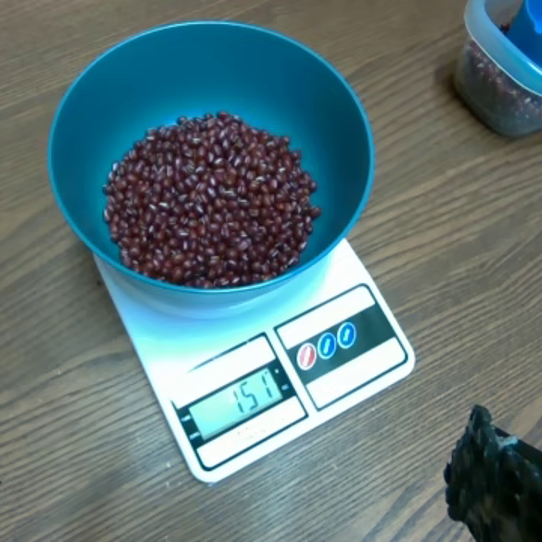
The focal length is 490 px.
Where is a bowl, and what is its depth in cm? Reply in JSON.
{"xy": [207, 66], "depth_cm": 30.2}
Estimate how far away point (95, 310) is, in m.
0.32
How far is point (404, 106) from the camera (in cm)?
39.7
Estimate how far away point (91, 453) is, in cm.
28.6
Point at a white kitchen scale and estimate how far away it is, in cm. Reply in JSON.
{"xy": [264, 366], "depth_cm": 29.2}
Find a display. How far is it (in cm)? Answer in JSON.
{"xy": [253, 393], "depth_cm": 28.7}
